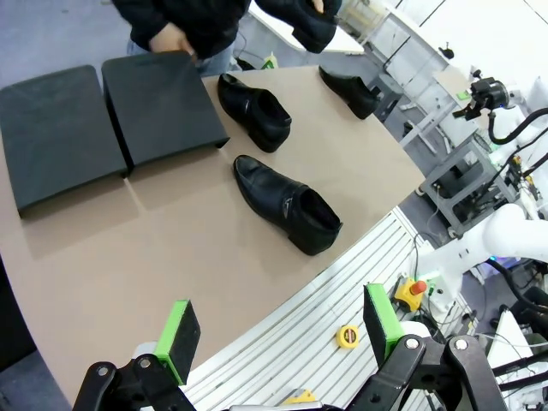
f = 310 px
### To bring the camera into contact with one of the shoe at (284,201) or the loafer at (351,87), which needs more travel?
The loafer

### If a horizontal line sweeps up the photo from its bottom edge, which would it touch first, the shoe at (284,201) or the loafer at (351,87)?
The shoe

